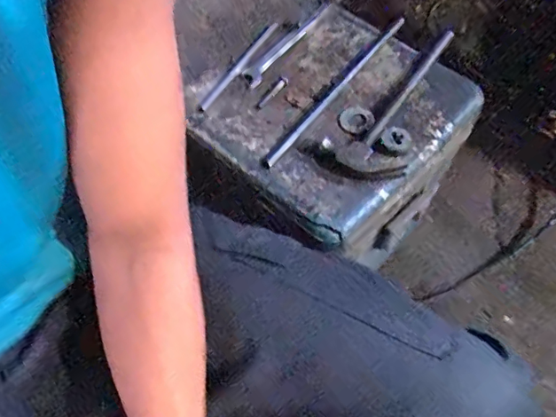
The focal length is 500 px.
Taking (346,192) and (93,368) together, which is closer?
(93,368)

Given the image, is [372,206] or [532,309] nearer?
[372,206]

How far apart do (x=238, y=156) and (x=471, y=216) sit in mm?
636

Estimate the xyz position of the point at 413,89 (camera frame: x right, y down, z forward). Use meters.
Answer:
(0.178, -0.157, 0.674)

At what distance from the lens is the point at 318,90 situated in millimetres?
690

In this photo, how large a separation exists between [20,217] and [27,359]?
153mm

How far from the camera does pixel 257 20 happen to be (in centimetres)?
77.4

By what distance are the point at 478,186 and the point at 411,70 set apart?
17.79 inches

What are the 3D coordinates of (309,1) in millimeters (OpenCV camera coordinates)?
(47, -317, 775)

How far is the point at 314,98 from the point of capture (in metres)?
0.685

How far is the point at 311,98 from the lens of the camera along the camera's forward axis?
684 millimetres

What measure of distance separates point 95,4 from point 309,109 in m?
0.446

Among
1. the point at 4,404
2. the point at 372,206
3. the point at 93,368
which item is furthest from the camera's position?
the point at 372,206

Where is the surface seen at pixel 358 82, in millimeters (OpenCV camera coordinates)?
(109, -171, 691)

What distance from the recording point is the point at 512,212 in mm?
1035

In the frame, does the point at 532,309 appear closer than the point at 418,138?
No

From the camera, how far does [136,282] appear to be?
1.128 feet

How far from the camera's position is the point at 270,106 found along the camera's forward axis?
67.5 cm

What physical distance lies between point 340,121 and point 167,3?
42.0cm

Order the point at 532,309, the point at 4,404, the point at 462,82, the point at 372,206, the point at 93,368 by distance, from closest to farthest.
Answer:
the point at 4,404
the point at 93,368
the point at 372,206
the point at 462,82
the point at 532,309

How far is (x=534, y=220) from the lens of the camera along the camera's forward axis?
3.339 ft

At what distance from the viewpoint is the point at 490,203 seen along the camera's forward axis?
105.5 cm

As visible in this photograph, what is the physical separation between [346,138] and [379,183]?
7.3 cm
